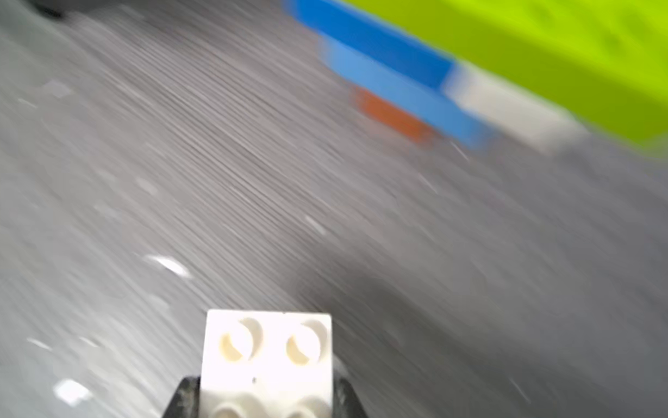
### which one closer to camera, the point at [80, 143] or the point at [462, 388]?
the point at [462, 388]

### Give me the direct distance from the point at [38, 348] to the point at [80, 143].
87 millimeters

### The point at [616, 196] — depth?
156 millimeters

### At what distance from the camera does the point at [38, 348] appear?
140 millimeters

